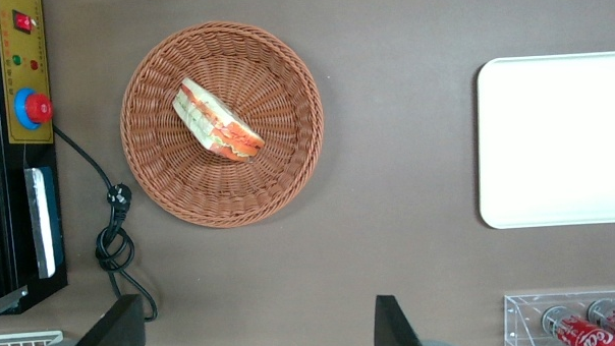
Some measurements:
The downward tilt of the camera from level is 86 degrees.
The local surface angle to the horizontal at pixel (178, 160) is 6 degrees.
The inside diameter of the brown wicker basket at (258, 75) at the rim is 27.3 centimeters.
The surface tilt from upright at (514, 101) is 89 degrees.
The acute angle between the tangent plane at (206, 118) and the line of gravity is 46 degrees.
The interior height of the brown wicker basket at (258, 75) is 4.3 centimeters.
